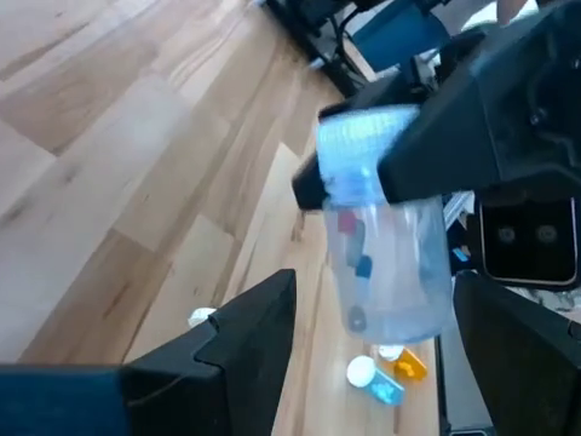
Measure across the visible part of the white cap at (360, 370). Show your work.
Real size ~ 2.8 cm
Opposite edges: (349, 382), (372, 360)
Size in pixels = sqrt((372 - 349)**2 + (382 - 360)**2) = 32 px
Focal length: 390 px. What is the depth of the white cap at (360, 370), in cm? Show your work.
Distance = focal length * real size / size in pixels = 390 * 2.8 / 32 = 34.1 cm
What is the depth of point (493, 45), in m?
0.110
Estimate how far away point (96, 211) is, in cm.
23.0
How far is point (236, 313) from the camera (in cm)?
7.6
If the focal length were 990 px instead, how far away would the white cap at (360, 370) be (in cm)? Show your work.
Distance = focal length * real size / size in pixels = 990 * 2.8 / 32 = 86.6 cm
